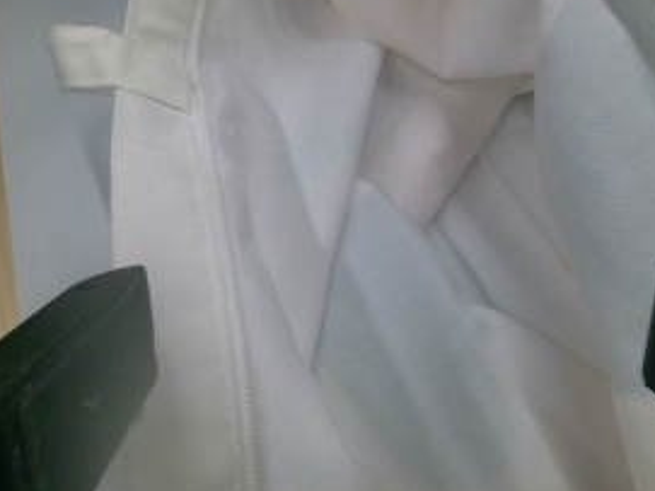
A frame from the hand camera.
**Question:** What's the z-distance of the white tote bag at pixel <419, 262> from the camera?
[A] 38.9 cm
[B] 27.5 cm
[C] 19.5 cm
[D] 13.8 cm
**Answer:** C

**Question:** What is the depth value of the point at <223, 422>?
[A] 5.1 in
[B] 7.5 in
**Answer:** A

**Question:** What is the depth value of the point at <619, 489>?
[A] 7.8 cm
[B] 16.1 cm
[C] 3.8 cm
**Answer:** B

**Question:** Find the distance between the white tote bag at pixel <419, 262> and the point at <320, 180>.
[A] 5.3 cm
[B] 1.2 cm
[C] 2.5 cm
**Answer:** A

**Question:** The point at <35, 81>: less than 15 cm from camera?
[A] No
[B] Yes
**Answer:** A

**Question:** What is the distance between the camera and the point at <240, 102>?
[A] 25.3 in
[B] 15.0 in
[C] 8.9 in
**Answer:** C

